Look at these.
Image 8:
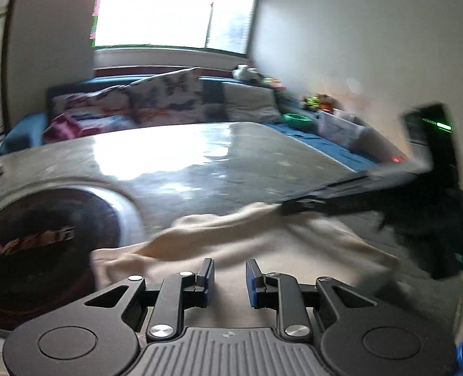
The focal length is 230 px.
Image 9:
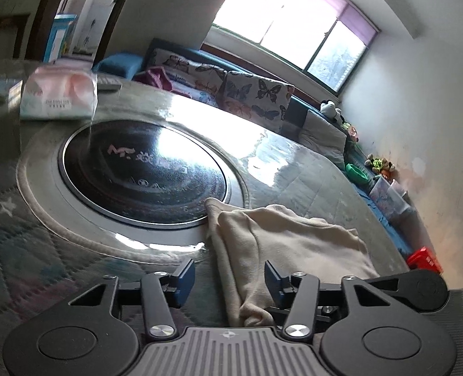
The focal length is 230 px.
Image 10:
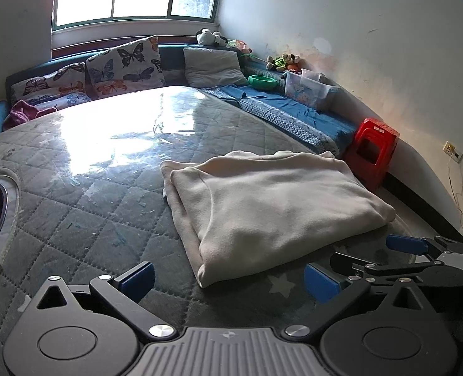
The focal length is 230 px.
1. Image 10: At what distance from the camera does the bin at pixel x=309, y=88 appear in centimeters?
179.3 cm
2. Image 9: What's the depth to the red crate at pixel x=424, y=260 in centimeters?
128.7 cm
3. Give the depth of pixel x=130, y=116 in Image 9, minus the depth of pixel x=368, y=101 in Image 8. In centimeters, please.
-148.7 cm
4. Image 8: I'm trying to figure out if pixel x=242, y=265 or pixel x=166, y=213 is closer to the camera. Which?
pixel x=242, y=265
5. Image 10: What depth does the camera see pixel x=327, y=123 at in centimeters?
160.6 cm
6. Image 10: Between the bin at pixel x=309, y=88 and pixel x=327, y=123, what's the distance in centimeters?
41.9 cm
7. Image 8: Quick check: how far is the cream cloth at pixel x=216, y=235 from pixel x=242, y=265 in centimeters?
4.0 cm
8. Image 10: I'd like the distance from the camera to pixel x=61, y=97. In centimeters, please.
120.9 cm
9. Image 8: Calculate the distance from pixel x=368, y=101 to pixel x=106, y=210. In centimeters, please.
234.0 cm
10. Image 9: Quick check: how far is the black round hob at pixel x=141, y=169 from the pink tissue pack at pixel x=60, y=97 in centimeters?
17.1 cm
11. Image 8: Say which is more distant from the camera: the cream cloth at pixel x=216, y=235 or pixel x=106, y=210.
pixel x=106, y=210
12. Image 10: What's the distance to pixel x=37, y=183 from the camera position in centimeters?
24.4 cm
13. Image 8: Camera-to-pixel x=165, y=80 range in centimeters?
168.4 cm
